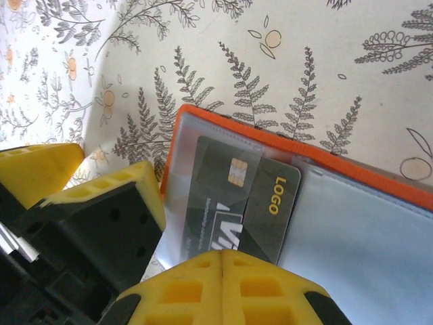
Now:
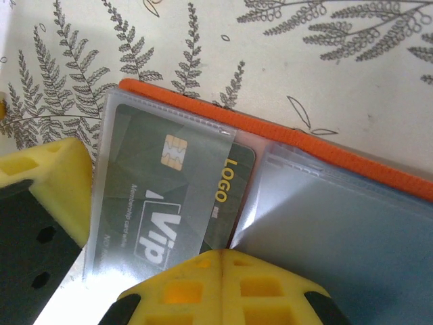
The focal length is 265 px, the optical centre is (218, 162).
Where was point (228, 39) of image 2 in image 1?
[345, 78]
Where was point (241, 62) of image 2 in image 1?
[358, 98]
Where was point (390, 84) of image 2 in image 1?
out of view
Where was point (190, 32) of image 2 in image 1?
[306, 71]
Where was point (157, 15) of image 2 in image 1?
[274, 58]
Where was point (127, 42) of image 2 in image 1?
[242, 80]
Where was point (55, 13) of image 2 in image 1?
[175, 57]
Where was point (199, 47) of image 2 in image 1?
[314, 85]
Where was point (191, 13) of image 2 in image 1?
[308, 55]
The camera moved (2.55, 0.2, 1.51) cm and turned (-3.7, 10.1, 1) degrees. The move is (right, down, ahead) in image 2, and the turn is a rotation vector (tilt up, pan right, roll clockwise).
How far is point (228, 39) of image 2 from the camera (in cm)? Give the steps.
Match in image 1: (345, 78)
Lens distortion: small
With the camera's turn undone = (345, 78) rotated by (3.7, -10.1, -1) degrees = (292, 63)
Shift in x = 292 - 228 = 64 px
Pixels from centre = 292 - 218 = 74 px
Depth = (focal length * move right - pixels from centre * move ahead) / shift = (265 * 2.55 - 74 * 1.51) / 64 = (675.75 - 111.74) / 64 = 564.01 / 64 = 8.8 cm
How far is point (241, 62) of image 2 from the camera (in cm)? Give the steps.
Match in image 1: (358, 98)
Lens distortion: small
With the camera's turn undone = (358, 98) rotated by (3.7, -10.1, -1) degrees = (303, 83)
Shift in x = 303 - 241 = 62 px
Pixels from centre = 303 - 218 = 85 px
Depth = (focal length * move right - pixels from centre * move ahead) / shift = (265 * 2.55 - 85 * 1.51) / 62 = (675.75 - 128.35) / 62 = 547.4 / 62 = 8.8 cm
